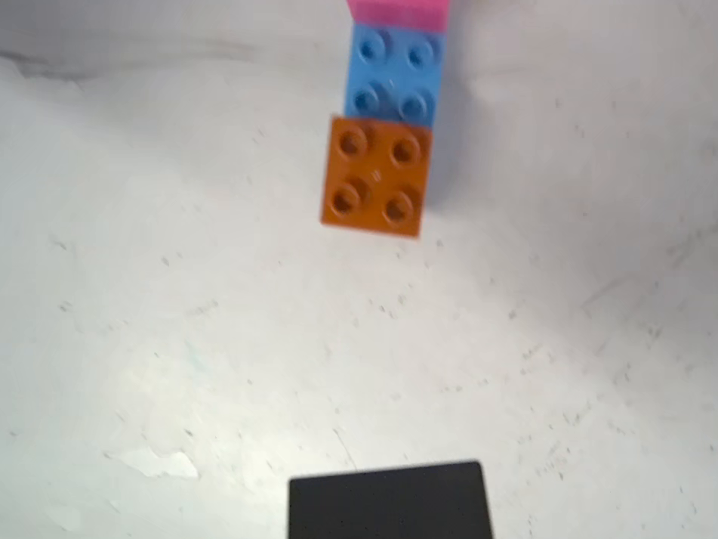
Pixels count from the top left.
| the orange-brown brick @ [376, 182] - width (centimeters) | 3.1 |
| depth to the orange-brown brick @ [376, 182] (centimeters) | 15.7 |
